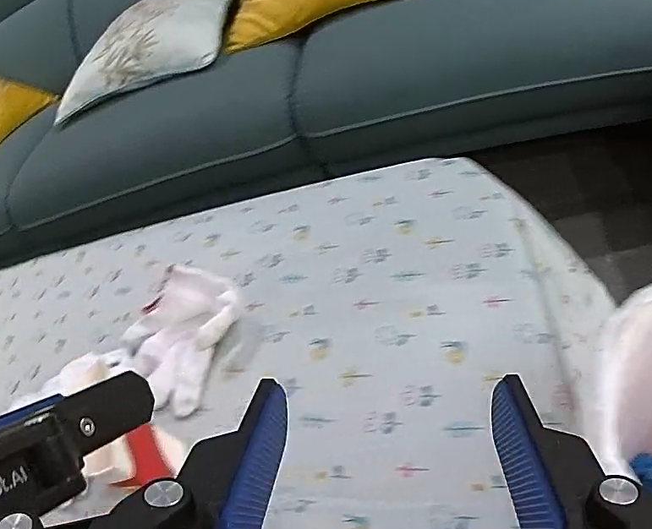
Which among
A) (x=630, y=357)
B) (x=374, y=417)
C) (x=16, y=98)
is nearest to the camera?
(x=630, y=357)

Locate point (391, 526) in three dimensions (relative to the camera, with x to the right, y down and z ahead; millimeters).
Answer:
(34, 148, 269)

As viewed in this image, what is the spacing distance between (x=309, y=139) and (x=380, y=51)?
0.626ft

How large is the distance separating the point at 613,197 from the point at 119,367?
96.0cm

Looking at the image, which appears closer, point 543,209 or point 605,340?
point 605,340

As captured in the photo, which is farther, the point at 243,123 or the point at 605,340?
the point at 243,123

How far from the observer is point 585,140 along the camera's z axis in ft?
3.551

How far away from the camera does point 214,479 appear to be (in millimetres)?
87

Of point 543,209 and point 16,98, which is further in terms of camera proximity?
point 16,98

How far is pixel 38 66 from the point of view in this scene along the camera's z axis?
1.358 m

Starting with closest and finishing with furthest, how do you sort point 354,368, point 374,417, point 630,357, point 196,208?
1. point 630,357
2. point 374,417
3. point 354,368
4. point 196,208

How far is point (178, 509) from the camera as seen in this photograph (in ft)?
0.250

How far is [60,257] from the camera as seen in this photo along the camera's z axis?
0.598m

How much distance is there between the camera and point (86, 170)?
3.131 ft

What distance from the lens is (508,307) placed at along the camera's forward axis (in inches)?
13.61

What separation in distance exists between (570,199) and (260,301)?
31.71 inches

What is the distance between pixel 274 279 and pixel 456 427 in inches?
8.14

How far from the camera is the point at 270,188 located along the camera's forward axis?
37.75 inches

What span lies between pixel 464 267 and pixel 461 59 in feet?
1.733

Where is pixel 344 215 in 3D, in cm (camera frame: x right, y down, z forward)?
(1.7, -4.4, 47.2)

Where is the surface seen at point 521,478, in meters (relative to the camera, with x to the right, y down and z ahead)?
(0.037, 0.042, 0.091)

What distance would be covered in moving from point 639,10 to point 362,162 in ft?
1.881

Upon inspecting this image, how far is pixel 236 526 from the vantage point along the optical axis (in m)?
0.080
